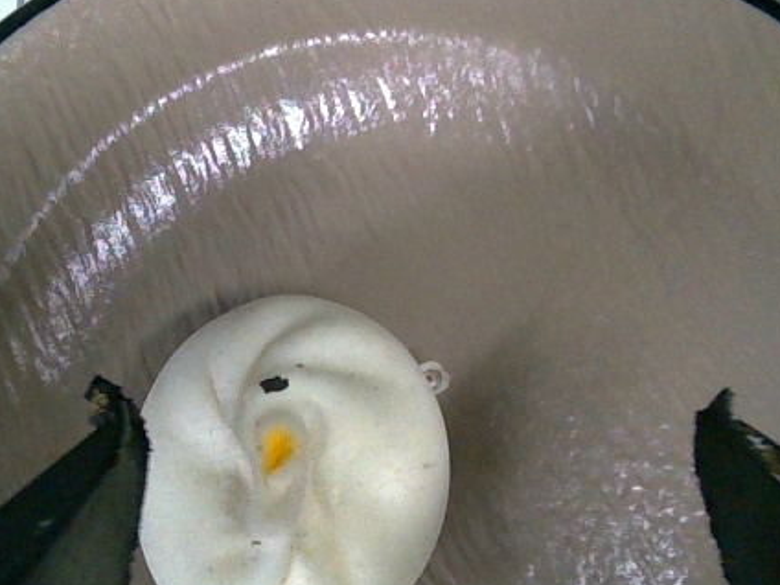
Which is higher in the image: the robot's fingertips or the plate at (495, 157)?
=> The plate at (495, 157).
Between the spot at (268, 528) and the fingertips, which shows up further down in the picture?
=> The spot at (268, 528).
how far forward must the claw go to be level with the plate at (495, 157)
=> 7.5 centimetres.
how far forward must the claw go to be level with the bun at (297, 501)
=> 0.7 centimetres.
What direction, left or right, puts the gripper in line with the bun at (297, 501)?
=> Left.
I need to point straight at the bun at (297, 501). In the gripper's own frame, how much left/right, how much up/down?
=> 1.7 centimetres to the left, 2.0 centimetres down.
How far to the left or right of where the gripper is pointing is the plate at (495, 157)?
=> 2.3 centimetres to the right.
